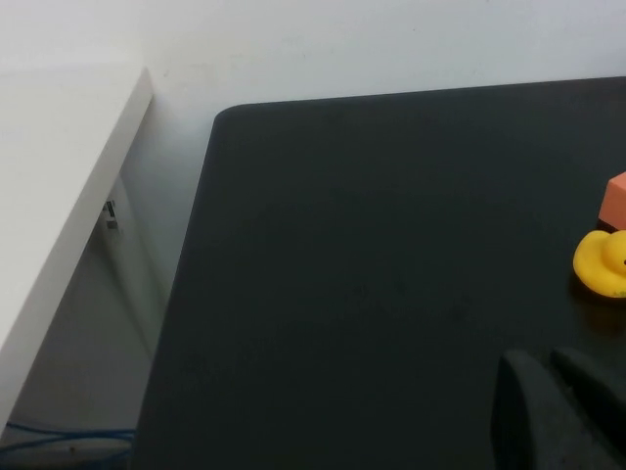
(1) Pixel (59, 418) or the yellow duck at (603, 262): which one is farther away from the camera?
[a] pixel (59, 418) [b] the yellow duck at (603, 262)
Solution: [a]
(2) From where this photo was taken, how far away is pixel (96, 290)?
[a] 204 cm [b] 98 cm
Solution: [b]
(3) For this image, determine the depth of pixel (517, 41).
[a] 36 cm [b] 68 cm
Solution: [b]
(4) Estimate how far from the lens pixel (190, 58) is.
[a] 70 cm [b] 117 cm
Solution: [a]
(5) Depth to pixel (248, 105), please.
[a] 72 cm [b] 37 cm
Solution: [a]
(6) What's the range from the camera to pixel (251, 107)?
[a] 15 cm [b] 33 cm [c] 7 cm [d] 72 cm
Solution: [d]
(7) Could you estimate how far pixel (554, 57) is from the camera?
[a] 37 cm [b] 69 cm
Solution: [b]
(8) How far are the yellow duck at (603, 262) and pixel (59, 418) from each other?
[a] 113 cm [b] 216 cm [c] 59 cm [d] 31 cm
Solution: [a]
